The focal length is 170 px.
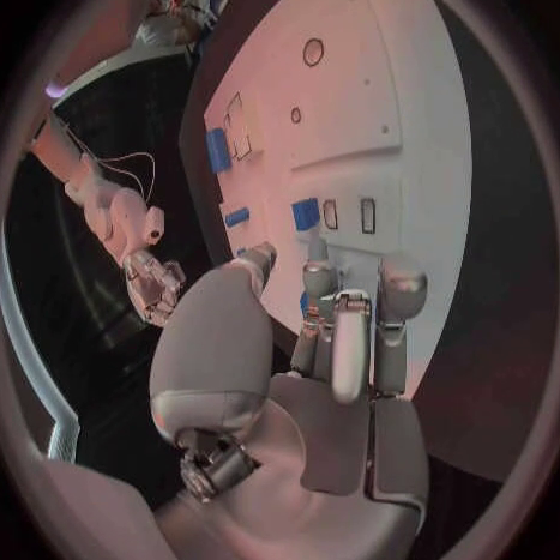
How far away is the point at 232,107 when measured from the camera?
16.5 centimetres

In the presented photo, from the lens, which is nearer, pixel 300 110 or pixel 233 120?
pixel 300 110

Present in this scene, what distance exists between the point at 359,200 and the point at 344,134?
4.5cm

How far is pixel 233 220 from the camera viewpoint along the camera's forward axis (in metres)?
0.228

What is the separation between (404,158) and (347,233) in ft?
0.233

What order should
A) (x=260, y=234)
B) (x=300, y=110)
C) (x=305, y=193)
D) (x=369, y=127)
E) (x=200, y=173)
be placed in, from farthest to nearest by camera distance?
(x=200, y=173) > (x=260, y=234) > (x=305, y=193) > (x=300, y=110) > (x=369, y=127)

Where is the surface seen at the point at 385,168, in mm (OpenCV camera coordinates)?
(79, -68, 96)

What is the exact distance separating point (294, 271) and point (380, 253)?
127 mm

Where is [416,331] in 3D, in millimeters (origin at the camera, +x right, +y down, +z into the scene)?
(132, 40, 119)

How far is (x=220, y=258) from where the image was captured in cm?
49.2

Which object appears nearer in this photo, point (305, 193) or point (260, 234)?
point (305, 193)

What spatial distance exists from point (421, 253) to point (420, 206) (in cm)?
2.9

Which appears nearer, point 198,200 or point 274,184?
point 274,184

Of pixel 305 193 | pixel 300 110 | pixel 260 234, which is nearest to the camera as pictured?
pixel 300 110

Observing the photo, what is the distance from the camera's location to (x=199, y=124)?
0.289 m

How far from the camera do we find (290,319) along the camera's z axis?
0.295 metres

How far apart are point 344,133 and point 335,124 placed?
11mm

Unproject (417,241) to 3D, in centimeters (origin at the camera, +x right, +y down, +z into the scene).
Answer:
(10.6, -2.4, 9.6)

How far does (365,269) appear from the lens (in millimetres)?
142

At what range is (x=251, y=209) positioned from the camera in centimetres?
24.4

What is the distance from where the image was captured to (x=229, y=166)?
0.240 m

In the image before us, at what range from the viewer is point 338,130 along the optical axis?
0.104m

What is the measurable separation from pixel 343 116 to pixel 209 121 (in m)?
0.281
